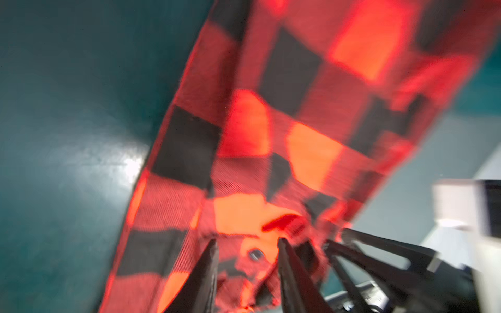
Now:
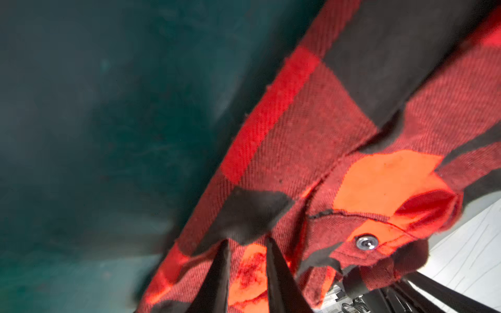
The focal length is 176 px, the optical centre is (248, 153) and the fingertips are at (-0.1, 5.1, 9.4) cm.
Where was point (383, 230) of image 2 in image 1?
[262, 244]
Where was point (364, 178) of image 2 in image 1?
[225, 211]
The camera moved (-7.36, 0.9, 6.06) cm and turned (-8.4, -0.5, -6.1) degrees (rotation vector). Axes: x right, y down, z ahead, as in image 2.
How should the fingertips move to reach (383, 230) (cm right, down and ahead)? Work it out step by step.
In image 1: (262, 244)
Lens distortion: small
Without the rotation = (262, 244) rotated by (8.4, 0.5, 6.1) degrees = (255, 214)
Disparity in x = 255 - 383 = -128 px
Pixels from centre = 255 - 248 = 7 px
Depth = (focal length * move right - pixels from centre * move ahead) / disparity = (176 * (-7.36) - 7 * 6.06) / (-128) = (-1295.36 - 42.42) / (-128) = -1337.78 / (-128) = 10.5 cm
Right of the camera ~ 8.1 cm
Down from the camera ~ 4.3 cm
Offset = (right, down, depth) - fingertips = (8.1, 4.3, 10.5) - (-0.1, 5.1, 9.4) = (8.2, -0.8, 1.1) cm
Between the fingers? no
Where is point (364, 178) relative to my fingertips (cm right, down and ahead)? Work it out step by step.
In image 1: (225, 211)
Lens distortion: small
Without the rotation = (225, 211) rotated by (8.4, 0.5, 6.1) degrees = (223, 181)
Disparity in x = 223 - 364 = -141 px
Pixels from centre = 223 - 248 = -25 px
Depth = (focal length * move right - pixels from centre * move ahead) / disparity = (176 * (-7.36) - (-25) * 6.06) / (-141) = (-1295.36 - (-151.5)) / (-141) = -1143.86 / (-141) = 8.1 cm
Right of the camera = (x - centre x) * depth / focal length = (364 - 248) * 8.1 / 176 = 5.3 cm
Down from the camera = (y - centre y) * depth / focal length = (178 - 153) * 8.1 / 176 = 1.2 cm
Offset = (right, down, depth) - fingertips = (5.3, 1.2, 8.1) - (-0.1, 5.1, 9.4) = (5.4, -3.9, -1.3) cm
Between the fingers? no
